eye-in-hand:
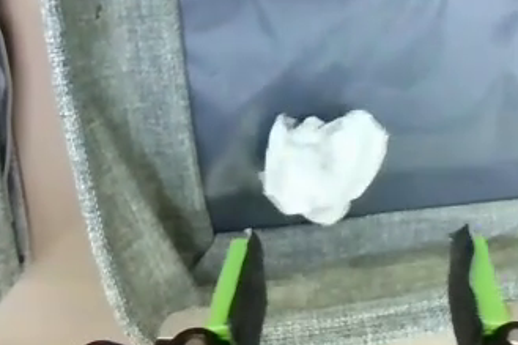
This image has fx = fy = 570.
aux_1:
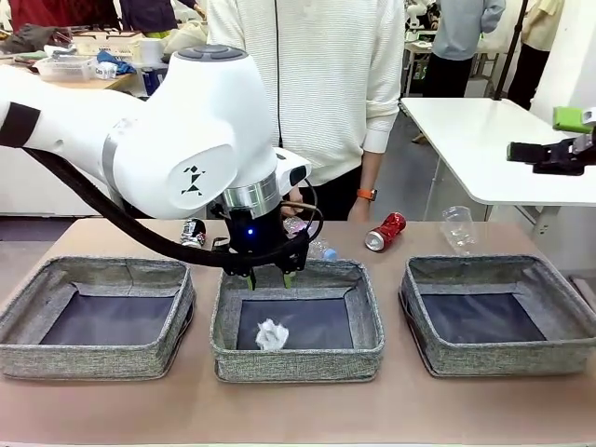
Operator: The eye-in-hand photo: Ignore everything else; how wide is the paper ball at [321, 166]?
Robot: To fit around the paper ball at [321, 166], the fingers should spread 2.1 inches.
